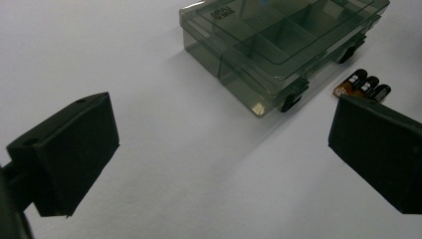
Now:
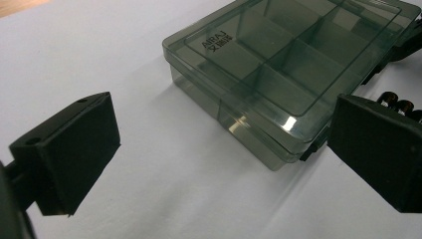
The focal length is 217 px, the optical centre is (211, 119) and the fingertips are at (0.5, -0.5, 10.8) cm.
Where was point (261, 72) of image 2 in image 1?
[256, 39]
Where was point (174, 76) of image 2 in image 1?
[186, 42]
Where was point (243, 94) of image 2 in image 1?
[239, 50]
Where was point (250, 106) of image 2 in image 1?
[245, 58]
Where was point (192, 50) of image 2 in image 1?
[202, 17]
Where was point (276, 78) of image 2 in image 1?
[267, 44]
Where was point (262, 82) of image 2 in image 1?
[256, 46]
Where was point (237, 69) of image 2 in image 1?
[237, 33]
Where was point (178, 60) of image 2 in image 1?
[190, 24]
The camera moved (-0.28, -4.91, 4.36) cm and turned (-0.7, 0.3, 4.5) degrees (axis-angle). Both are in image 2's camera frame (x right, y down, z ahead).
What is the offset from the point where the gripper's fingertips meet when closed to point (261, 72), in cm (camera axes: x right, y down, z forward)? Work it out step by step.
Match in image 1: (256, 39)
Lens distortion: small
Without the rotation = (256, 39) rotated by (0.7, -0.3, -4.5) degrees = (248, 33)
Parallax in y = 33 - 72 = -39 px
Pixels from centre = 33 - 119 = -86 px
Depth = (focal length * move down - pixels from centre * move ahead) / parallax = (217 * (-4.91) - (-86) * 4.36) / (-39) = (-1065.47 - (-374.96)) / (-39) = -690.51 / (-39) = 17.7 cm
Right of the camera = (x - centre x) * depth / focal length = (261 - 211) * 17.7 / 217 = 4.1 cm
Down from the camera = (y - centre y) * depth / focal length = (72 - 119) * 17.7 / 217 = -3.8 cm
From the fingertips = (right, down, depth) - fingertips = (4.1, -3.8, 17.7) - (0.5, -0.5, 10.8) = (3.6, -3.3, 6.9) cm
Between the fingers? no
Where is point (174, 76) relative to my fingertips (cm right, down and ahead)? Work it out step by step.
Match in image 1: (186, 42)
Lens distortion: small
Without the rotation = (186, 42) rotated by (0.7, -0.3, -4.5) degrees = (179, 41)
Parallax in y = 41 - 76 = -35 px
Pixels from centre = 41 - 119 = -78 px
Depth = (focal length * move down - pixels from centre * move ahead) / parallax = (217 * (-4.91) - (-78) * 4.36) / (-35) = (-1065.47 - (-340.08)) / (-35) = -725.39 / (-35) = 20.7 cm
Right of the camera = (x - centre x) * depth / focal length = (174 - 211) * 20.7 / 217 = -3.5 cm
Down from the camera = (y - centre y) * depth / focal length = (76 - 119) * 20.7 / 217 = -4.1 cm
From the fingertips = (right, down, depth) - fingertips = (-3.5, -4.1, 20.7) - (0.5, -0.5, 10.8) = (-4.0, -3.6, 9.9) cm
Between the fingers? no
